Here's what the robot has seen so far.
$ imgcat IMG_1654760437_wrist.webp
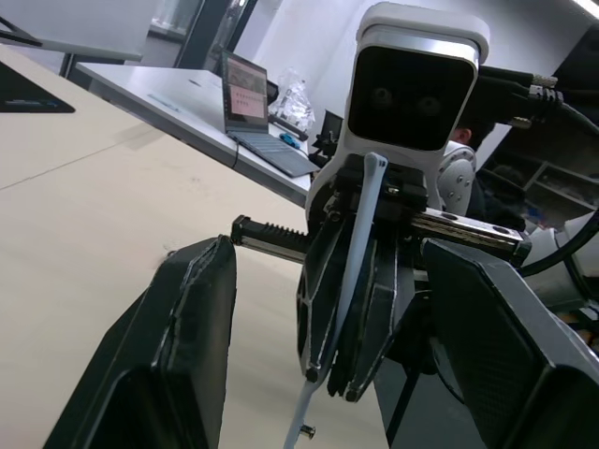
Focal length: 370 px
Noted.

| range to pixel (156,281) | 6.9 cm |
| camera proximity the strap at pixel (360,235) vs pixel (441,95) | the strap at pixel (360,235) |
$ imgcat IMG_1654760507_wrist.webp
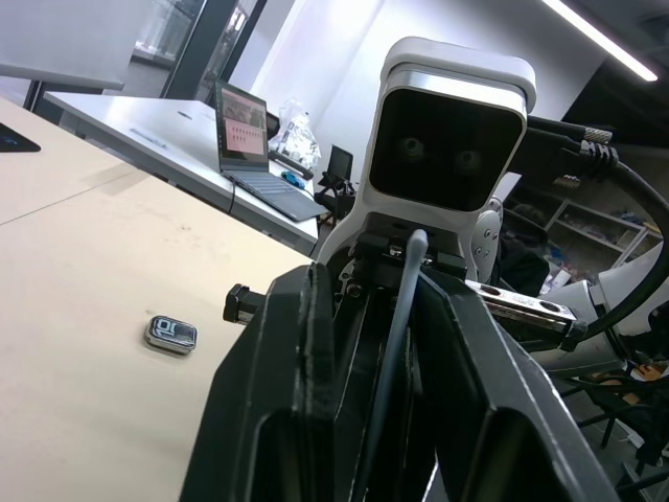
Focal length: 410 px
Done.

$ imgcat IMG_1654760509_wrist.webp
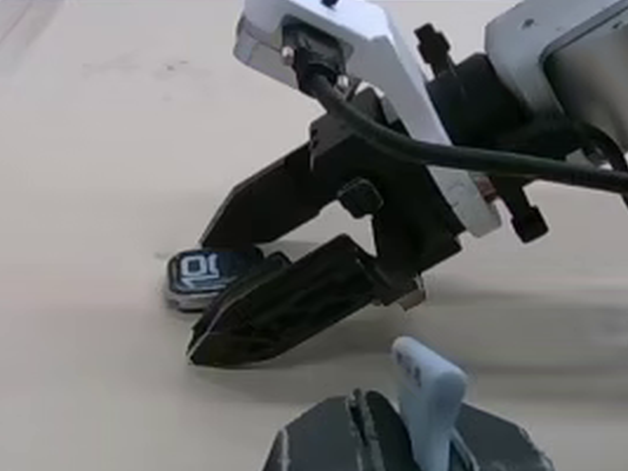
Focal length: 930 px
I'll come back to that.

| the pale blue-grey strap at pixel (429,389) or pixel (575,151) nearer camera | the pale blue-grey strap at pixel (429,389) |
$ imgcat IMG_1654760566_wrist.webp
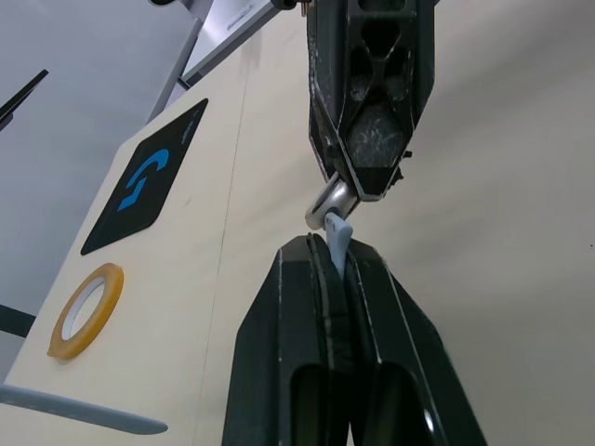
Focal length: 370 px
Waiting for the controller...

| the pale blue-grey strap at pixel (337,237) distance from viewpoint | 7.8 cm |
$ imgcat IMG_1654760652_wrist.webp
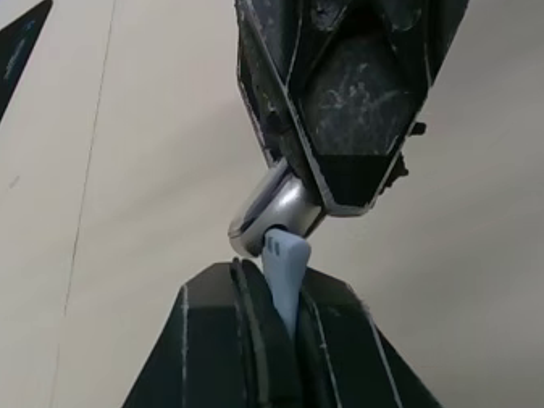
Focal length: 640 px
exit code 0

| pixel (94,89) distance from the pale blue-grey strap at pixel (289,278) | 40.8 cm |
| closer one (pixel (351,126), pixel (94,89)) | pixel (351,126) |
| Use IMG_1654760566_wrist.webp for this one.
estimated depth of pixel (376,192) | 9.0 cm |
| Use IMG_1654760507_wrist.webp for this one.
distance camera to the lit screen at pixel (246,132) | 107.2 cm |
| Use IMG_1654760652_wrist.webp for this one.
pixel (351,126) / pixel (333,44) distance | 1.0 cm |
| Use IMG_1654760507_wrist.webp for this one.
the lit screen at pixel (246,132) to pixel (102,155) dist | 42.3 cm |
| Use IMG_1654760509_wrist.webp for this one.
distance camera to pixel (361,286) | 34.4 cm |
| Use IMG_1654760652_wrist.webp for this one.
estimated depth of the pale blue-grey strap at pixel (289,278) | 7.8 cm |
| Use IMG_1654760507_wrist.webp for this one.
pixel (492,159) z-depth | 12.0 cm |
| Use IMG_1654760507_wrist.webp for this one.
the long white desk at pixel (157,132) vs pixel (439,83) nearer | pixel (439,83) |
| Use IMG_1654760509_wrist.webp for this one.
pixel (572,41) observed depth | 32.7 cm |
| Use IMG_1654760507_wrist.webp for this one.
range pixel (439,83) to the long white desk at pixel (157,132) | 105.2 cm |
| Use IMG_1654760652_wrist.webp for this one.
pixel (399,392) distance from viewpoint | 6.5 cm |
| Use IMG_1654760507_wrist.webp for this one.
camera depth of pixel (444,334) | 7.1 cm |
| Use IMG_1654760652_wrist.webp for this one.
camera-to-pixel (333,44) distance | 8.2 cm |
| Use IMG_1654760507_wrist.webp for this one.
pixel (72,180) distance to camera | 57.0 cm |
